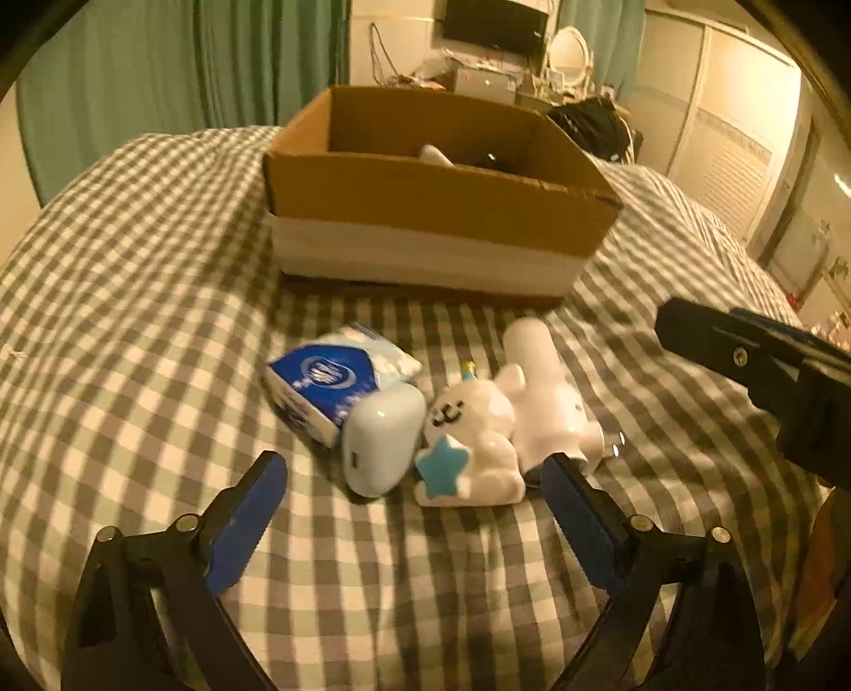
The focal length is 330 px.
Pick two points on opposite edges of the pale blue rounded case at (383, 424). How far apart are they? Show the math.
Actual span ≈ 5.5 cm
Opposite edges: (360, 496), (398, 381)
Span in pixels = √((398 - 360)² + (496 - 381)²) = 121 px
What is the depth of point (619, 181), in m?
0.32
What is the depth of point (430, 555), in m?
0.12
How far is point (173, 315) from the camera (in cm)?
13.8
